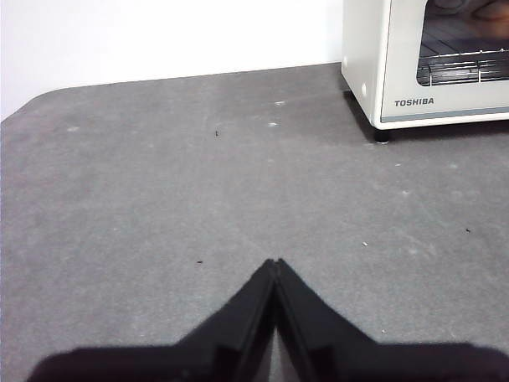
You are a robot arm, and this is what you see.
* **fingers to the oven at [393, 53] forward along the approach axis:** 292 mm
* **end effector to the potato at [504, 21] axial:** 290 mm
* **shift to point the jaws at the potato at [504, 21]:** Right 216 mm, then up 99 mm
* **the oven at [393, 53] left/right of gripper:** Right
